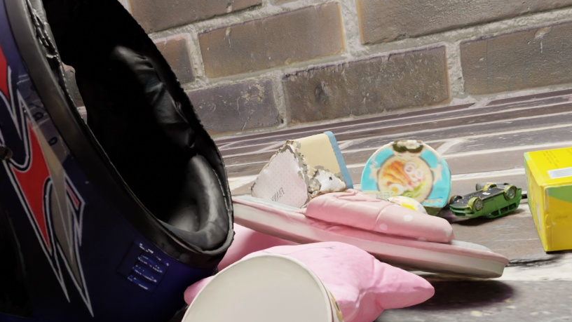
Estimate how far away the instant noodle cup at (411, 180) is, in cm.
84.3
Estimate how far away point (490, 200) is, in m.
0.761
